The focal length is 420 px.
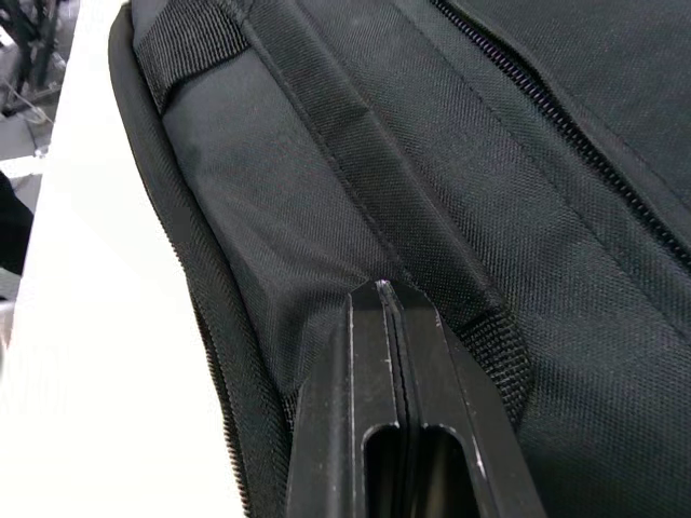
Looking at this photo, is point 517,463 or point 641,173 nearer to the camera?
point 517,463

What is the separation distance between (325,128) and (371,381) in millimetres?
81

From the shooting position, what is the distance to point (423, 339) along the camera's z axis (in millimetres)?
70

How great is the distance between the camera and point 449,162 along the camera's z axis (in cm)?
10.5

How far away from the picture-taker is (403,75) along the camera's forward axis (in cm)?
12.0

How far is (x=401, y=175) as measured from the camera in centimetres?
10.6

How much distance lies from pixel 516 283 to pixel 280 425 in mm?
60

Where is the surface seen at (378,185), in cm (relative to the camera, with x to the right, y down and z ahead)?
(0.9, -1.9, 10.9)

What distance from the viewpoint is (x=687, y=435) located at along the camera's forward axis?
75 millimetres

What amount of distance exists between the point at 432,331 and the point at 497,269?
29 millimetres

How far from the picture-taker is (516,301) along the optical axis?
89 millimetres

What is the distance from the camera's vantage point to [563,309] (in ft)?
0.289

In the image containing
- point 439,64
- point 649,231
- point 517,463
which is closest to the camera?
point 517,463

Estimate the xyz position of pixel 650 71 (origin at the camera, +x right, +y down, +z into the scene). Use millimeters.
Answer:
(81, -49, 111)

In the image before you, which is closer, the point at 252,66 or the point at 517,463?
the point at 517,463

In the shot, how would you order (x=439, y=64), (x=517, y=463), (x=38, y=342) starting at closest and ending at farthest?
(x=517, y=463)
(x=439, y=64)
(x=38, y=342)

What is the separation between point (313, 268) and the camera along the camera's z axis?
0.108 metres

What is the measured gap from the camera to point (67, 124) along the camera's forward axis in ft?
0.792

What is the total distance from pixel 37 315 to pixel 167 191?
9.9 cm

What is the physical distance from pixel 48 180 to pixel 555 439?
0.251 m

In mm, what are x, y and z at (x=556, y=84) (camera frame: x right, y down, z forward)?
(55, -45, 109)

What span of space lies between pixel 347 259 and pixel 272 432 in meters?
0.044

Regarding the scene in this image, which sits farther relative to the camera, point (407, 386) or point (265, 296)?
point (265, 296)
